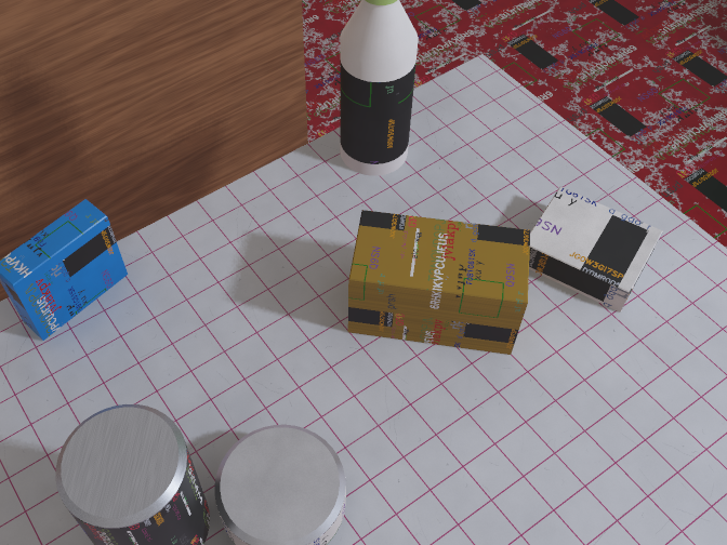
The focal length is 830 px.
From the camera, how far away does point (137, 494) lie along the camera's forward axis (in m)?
0.45

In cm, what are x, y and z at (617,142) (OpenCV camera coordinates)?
(60.6, -31.2, 203.5)

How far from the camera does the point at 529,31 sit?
7.452ft

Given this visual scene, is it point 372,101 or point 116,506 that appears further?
point 372,101

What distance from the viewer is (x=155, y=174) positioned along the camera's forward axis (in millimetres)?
1170

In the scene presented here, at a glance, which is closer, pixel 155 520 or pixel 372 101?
pixel 155 520

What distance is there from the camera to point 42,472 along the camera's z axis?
1.871 ft

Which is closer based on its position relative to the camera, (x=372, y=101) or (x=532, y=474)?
(x=532, y=474)

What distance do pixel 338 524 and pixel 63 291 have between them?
268 mm

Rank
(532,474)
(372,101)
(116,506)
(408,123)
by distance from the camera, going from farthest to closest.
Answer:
1. (408,123)
2. (372,101)
3. (532,474)
4. (116,506)

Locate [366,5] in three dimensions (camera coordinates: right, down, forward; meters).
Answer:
(0.002, -0.198, 0.621)

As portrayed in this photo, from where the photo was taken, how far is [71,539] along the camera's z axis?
1.784 feet

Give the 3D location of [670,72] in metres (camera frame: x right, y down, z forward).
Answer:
(0.783, -0.511, 2.183)

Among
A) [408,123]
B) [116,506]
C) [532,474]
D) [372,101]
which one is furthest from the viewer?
[408,123]

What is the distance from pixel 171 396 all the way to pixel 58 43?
1.703ft

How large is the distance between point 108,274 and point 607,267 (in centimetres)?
38.7

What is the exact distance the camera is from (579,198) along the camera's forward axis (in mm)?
690

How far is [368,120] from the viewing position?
685mm

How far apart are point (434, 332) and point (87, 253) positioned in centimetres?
26.6

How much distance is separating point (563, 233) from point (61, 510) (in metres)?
0.42

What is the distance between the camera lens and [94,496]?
1.472 feet

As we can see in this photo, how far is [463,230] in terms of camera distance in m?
0.61

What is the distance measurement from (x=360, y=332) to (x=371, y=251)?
73mm
